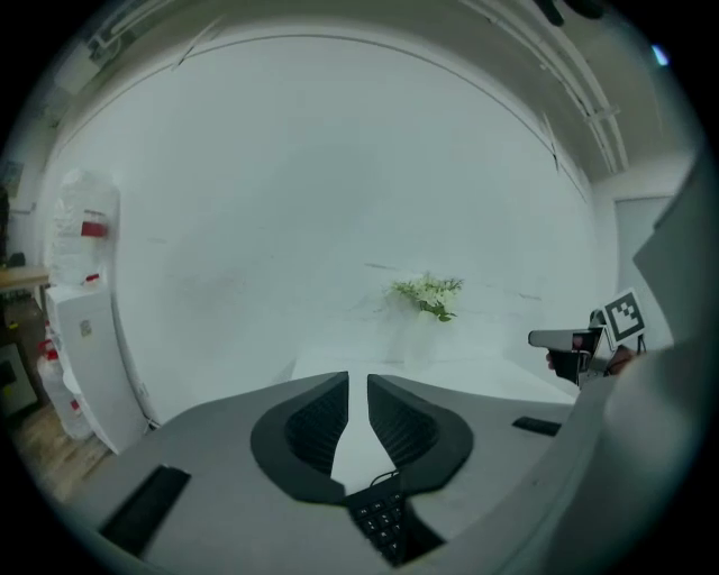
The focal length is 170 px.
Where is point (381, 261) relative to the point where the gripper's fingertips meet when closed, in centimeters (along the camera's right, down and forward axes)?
(5.4, -13.2, 38.8)

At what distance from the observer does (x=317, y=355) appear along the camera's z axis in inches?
19.61

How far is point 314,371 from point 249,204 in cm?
51.0

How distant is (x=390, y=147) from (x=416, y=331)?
594 millimetres

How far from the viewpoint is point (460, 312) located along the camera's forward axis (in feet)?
1.87

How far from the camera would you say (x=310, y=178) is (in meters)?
0.43

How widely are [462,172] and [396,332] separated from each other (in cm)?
64.0

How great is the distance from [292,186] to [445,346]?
740mm

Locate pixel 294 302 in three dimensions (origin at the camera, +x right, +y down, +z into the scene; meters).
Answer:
(-0.190, 0.044, 0.470)

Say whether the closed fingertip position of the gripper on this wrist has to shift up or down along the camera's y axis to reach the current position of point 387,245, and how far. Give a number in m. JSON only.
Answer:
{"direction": "up", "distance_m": 0.179}

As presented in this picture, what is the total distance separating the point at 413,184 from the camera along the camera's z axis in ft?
1.59

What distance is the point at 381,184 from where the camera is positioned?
1.541ft

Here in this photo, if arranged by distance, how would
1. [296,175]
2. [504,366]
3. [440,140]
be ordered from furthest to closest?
[504,366] > [440,140] > [296,175]

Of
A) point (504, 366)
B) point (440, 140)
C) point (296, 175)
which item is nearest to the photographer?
point (296, 175)

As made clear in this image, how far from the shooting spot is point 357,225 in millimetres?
474

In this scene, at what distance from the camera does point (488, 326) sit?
60.7 centimetres

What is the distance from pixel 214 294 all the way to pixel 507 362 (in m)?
1.19

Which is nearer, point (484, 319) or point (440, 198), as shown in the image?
point (440, 198)

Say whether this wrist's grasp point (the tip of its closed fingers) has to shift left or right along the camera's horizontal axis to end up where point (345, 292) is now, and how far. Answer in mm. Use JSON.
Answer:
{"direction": "left", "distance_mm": 53}

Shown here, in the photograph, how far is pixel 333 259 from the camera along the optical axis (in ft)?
1.56

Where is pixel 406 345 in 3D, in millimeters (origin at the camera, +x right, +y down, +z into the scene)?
(153, 196, 543)

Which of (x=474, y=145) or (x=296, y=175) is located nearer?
(x=296, y=175)

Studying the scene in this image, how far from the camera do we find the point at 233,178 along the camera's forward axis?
39.2 centimetres

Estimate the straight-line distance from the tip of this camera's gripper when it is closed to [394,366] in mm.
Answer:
471

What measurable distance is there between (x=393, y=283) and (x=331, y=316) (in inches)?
8.29

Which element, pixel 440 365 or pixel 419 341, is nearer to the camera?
pixel 419 341

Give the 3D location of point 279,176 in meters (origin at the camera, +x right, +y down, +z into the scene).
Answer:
(-0.240, -0.326, 0.418)
